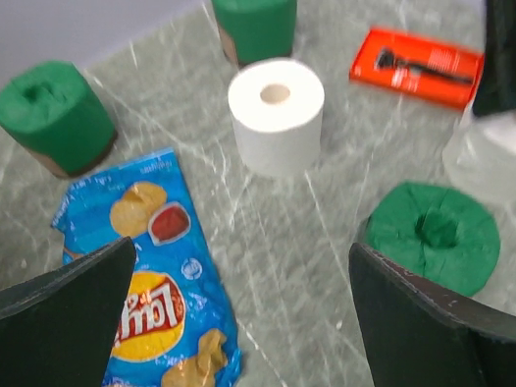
> How far away does the blue chip bag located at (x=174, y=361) sit from the point where this was shot? Use metres. Number only.
0.391
> how much do we shift the wrist sideways to center the fingers on the blue chip bag
Use metres. Number only. Positive means right.
-0.077
> tool tip to the white paper towel roll located at (x=274, y=94), distance please
Use metres. Number only.
0.344
> Whether the dark green paper towel roll located at (x=47, y=108) is to the gripper's right.
no
> How far ahead of the fingertips, in the direction they point, is the dark green paper towel roll located at (x=47, y=108)? Use metres. Number only.
0.294
